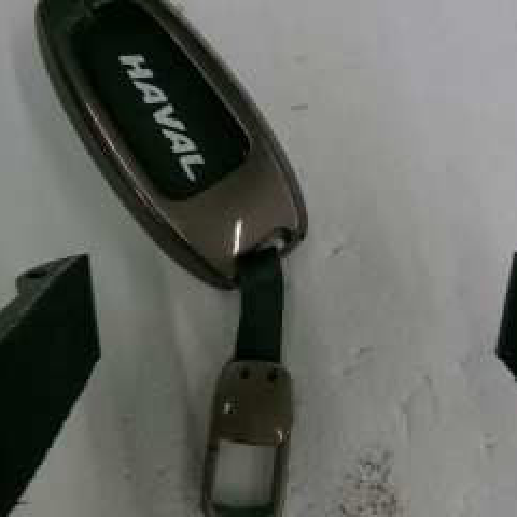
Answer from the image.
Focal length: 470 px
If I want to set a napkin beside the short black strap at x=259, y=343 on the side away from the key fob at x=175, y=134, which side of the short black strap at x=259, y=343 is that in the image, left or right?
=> right
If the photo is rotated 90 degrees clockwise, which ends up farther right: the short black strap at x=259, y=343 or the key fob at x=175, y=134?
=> the key fob
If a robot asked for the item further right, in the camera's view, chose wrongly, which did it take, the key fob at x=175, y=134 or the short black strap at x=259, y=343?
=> the key fob
